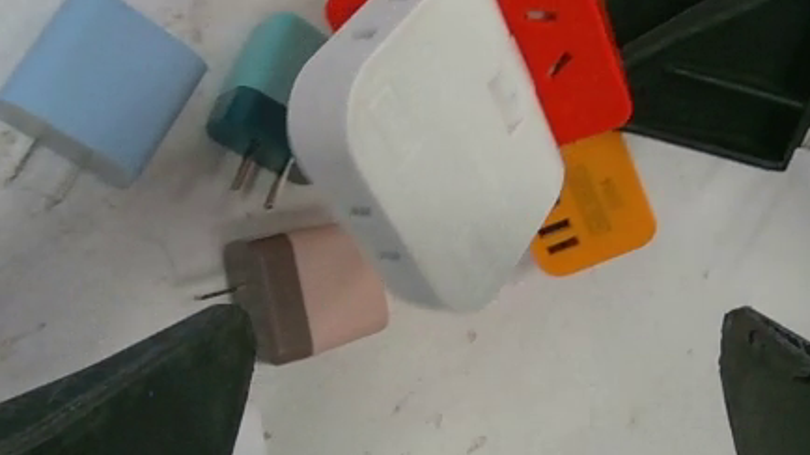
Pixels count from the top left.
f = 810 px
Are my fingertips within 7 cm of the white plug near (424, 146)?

yes

